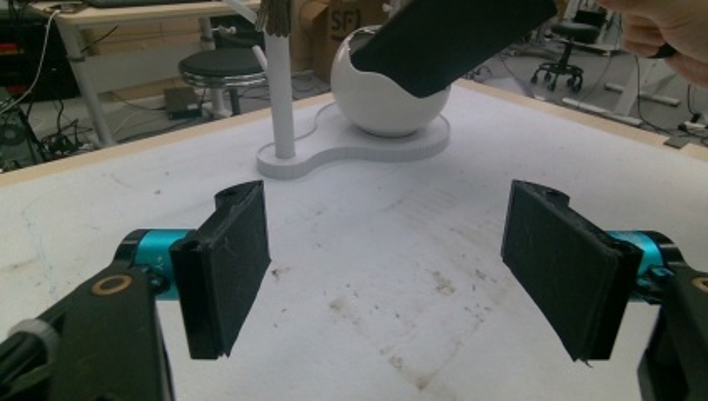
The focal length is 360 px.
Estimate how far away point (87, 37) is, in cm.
148.5
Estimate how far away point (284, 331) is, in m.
0.214
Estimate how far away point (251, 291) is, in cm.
9.4
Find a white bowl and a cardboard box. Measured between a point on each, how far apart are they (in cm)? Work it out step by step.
White bowl: pixel (384, 111), depth ~ 37.3 cm
Cardboard box: pixel (331, 19), depth ~ 244.6 cm
Difference in the image plane ~ 115.2 cm
Depth difference = 244.6 - 37.3 = 207.3 cm
Distance = sqrt(difference in the image plane**2 + depth difference**2) = sqrt(115.2**2 + 207.3**2) = 237.2 cm
